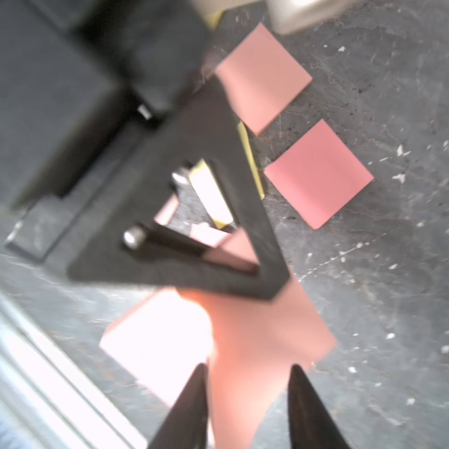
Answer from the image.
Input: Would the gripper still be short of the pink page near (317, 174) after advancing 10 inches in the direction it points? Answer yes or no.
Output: No.
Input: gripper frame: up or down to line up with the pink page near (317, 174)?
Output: Move up.
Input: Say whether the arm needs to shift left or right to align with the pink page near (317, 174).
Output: Hmm, right.
